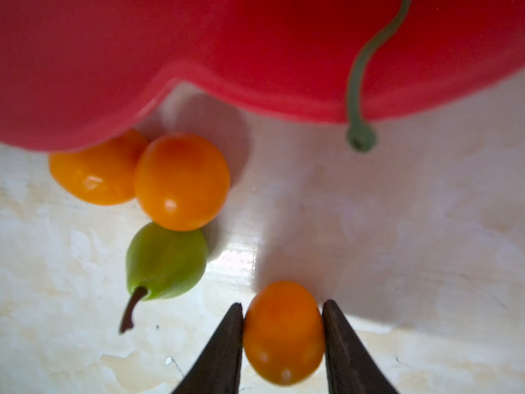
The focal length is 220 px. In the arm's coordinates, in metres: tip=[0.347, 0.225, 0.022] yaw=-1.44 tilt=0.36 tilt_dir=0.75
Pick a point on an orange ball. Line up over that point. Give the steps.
Orange ball: at (283, 336)
Spot straight below the gripper: (280, 313)
Offset right in the picture ≈ 0.005 m
Offset up in the picture ≈ 0.004 m
Picture right, in the arm's axes = (cos(yaw), sin(yaw)) = (cos(-1.44), sin(-1.44)) = (0.130, -0.991)
Picture up, in the arm's axes = (-sin(yaw), cos(yaw)) = (0.991, 0.130)
Move = offset right · picture right + offset up · picture up = 0.005 · (0.130, -0.991) + 0.004 · (0.991, 0.130) = (0.005, -0.004) m
Goal = tip + move = (0.347, 0.225) + (0.005, -0.004) = (0.352, 0.221) m
Distance to move = √(0.005² + (-0.004)²) = 0.006 m
Lined up before moving (within 0.02 m)? 0.006 < 0.02, so yes
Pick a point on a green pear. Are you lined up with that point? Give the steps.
Green pear: at (165, 263)
Spot straight below the gripper: (280, 313)
Offset right in the picture ≈ -0.039 m
Offset up in the picture ≈ 0.026 m
Picture right, in the arm's axes = (cos(yaw), sin(yaw)) = (cos(-1.44), sin(-1.44)) = (0.130, -0.991)
Picture up, in the arm's axes = (-sin(yaw), cos(yaw)) = (0.991, 0.130)
Move = offset right · picture right + offset up · picture up = -0.039 · (0.130, -0.991) + 0.026 · (0.991, 0.130) = (0.021, 0.042) m
Goal = tip + move = (0.347, 0.225) + (0.021, 0.042) = (0.368, 0.267) m
Distance to move = √(0.021² + 0.042²) = 0.047 m
Lined up (within 0.02 m)? 0.047 ≥ 0.02, so no
